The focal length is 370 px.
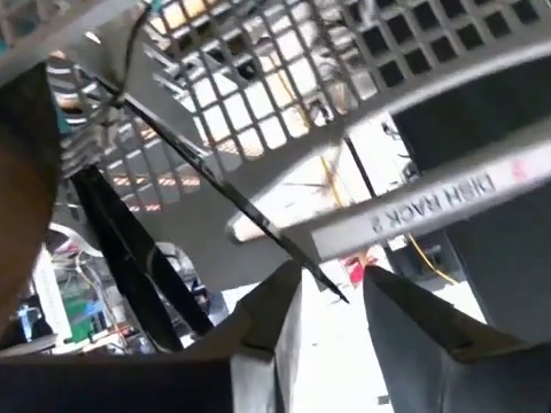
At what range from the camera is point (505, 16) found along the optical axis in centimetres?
13.8

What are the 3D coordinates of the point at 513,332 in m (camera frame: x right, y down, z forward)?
(0.676, 0.357, 1.007)

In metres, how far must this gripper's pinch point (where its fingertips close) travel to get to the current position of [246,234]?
0.059

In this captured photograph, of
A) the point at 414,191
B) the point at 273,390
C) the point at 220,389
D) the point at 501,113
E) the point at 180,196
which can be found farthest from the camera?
the point at 501,113

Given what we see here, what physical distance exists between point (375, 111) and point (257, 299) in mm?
102

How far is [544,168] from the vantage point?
13.2 cm

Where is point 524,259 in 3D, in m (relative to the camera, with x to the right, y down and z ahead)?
(0.694, 0.149, 0.991)

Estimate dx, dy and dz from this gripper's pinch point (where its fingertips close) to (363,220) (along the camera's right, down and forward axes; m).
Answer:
(0.018, -0.013, 0.039)

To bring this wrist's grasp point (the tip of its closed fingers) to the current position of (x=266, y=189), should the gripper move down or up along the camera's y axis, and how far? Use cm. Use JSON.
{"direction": "up", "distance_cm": 2.6}

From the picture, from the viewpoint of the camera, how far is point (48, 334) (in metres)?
0.723

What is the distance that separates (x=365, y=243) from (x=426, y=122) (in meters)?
1.141

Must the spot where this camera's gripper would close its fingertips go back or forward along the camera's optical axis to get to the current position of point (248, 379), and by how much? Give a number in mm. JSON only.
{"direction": "back", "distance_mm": 64}

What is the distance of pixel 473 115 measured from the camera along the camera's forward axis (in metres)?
1.054

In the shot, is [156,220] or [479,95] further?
[479,95]

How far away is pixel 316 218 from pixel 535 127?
0.090 m

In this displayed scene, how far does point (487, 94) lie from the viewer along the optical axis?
1.023 meters

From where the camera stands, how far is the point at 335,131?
0.492 feet

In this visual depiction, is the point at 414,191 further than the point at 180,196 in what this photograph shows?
No

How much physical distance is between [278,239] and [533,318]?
1.124 metres

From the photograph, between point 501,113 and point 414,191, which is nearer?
point 414,191

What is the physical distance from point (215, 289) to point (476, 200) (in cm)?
11.3

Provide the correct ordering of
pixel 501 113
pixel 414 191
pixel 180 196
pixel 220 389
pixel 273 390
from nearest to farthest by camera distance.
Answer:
pixel 220 389 → pixel 273 390 → pixel 414 191 → pixel 180 196 → pixel 501 113

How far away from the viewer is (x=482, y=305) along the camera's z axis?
3.510ft

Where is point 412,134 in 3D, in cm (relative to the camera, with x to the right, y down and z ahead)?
(45.1, -23.5, 119.5)

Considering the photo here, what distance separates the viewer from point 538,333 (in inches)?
37.91

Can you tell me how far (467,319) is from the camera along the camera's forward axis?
66 millimetres

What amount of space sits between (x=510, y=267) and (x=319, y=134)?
1103 millimetres
